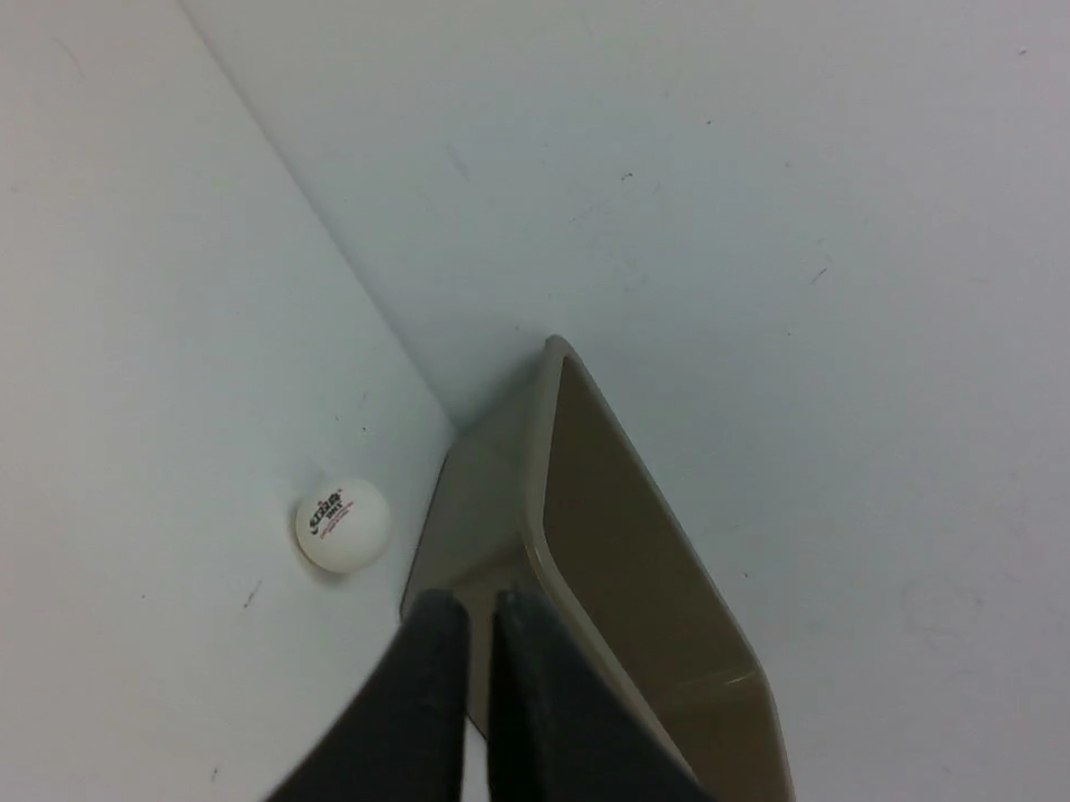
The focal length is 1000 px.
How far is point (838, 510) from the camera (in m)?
0.626
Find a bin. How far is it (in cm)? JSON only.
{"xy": [566, 471], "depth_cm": 61.0}
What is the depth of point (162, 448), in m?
0.367
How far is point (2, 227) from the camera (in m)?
0.339
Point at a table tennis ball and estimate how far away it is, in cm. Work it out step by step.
Location: (343, 514)
Opposite edges: (295, 525), (389, 525)
Apparent span = 389 - 295 = 94 px
Real span ~ 3.8 cm
Distance = focal length * real span / apparent span = 1000 * 3.8 / 94 = 40.4 cm
